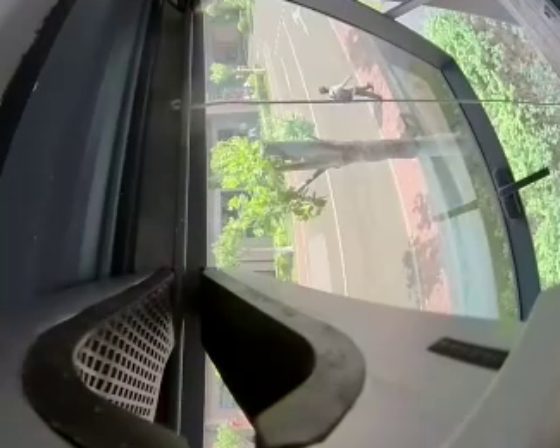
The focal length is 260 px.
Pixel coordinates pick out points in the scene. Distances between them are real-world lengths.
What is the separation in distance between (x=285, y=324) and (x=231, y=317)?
26 mm

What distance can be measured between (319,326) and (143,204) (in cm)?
8.6

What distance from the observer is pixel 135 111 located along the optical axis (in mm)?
106

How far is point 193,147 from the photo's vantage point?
0.386 feet

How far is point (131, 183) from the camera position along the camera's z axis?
4.14 inches

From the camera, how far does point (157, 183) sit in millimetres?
110

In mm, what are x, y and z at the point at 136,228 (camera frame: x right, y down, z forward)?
(-62, 5, 106)

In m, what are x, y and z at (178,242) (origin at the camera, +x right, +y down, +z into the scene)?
(-0.043, 0.009, 0.111)

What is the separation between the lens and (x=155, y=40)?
0.113 m

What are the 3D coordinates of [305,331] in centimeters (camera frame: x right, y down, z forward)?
(0.7, 2.8, 7.2)

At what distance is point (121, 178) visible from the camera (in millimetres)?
103

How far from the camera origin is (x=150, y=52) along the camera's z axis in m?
0.111

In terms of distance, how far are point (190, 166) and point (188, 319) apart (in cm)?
6.9

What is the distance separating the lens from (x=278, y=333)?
3.01 inches

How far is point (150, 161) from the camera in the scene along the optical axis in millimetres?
110
